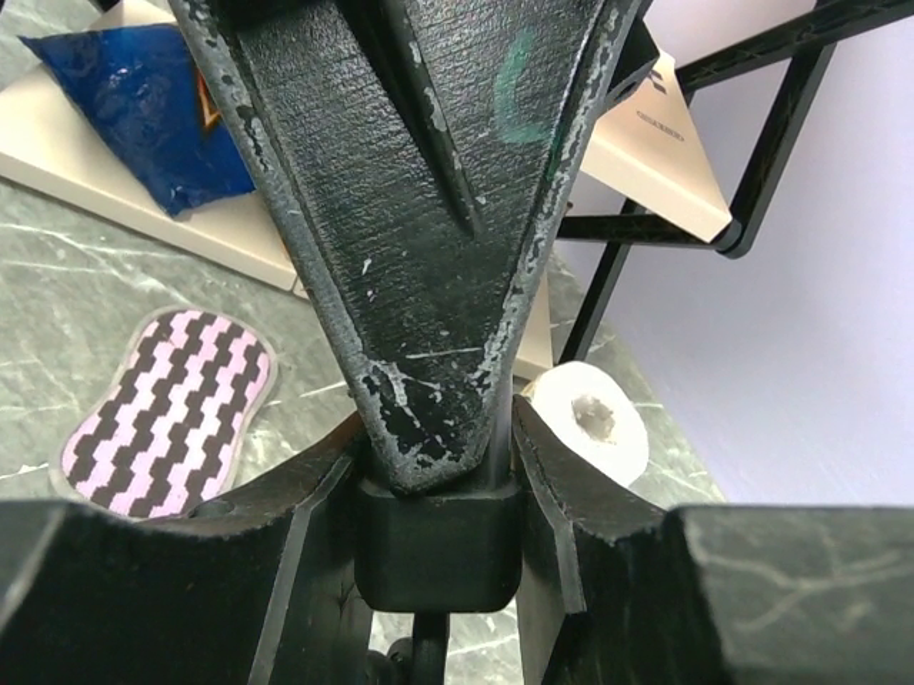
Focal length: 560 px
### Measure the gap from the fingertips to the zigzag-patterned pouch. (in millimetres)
242 mm

